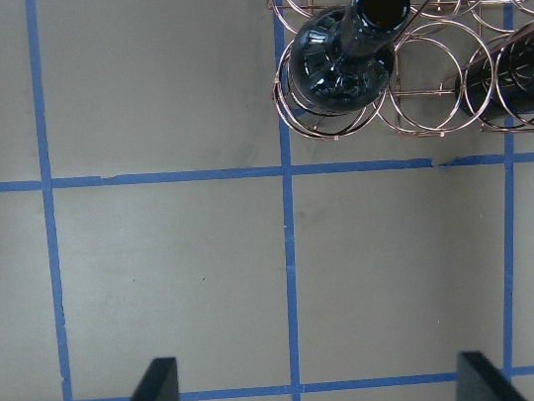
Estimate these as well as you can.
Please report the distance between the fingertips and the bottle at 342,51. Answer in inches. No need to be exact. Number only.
7
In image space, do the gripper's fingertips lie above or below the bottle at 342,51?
below
